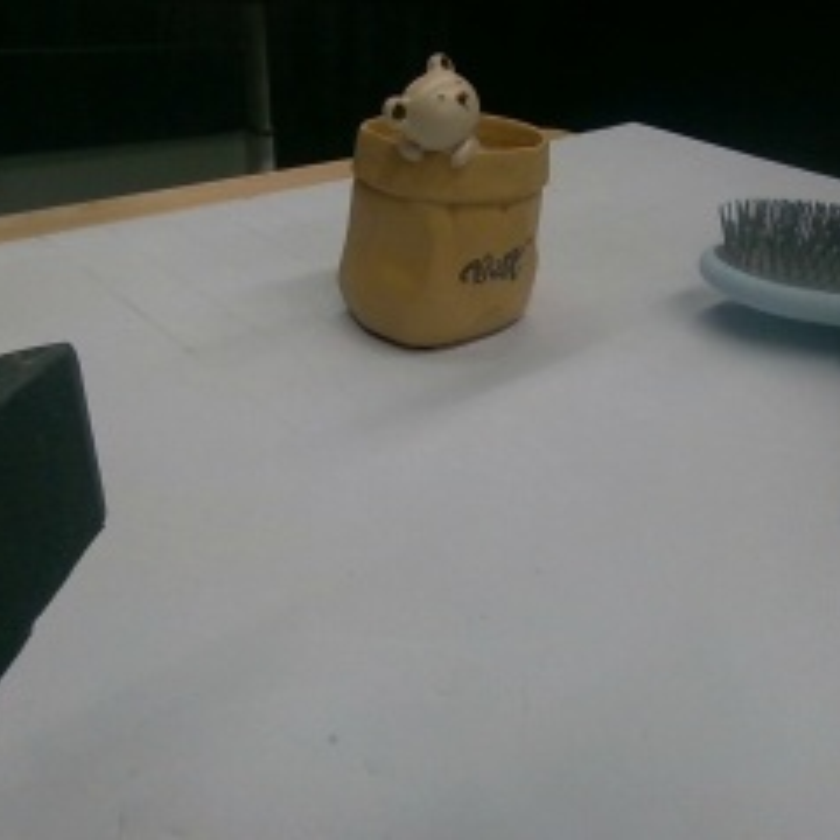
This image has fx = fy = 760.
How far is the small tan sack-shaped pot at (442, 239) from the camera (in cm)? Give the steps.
Physical size: about 7.6 cm
Edges: (349, 220), (536, 242)
Apparent size = sqrt((536 - 349)^2 + (242 - 220)^2) = 188 px
Distance from the camera = focal length * physical size / apparent size = 760 * 7.6 / 188 = 30.7 cm
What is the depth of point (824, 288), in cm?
31.9
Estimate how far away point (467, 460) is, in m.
0.245
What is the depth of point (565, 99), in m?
1.552
